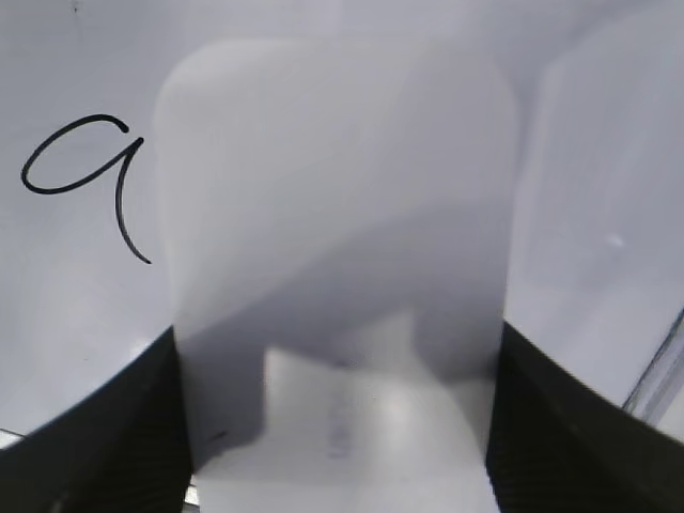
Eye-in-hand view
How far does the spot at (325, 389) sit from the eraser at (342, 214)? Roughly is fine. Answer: 3 cm
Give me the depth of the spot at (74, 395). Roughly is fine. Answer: 24 cm
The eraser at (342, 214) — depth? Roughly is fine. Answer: 9 cm
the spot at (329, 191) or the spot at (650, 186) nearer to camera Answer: The spot at (329, 191)
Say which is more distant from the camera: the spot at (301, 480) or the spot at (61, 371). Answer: The spot at (61, 371)
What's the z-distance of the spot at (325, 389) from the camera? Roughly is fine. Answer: 10 cm
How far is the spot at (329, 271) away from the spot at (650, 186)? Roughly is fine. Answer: 18 cm
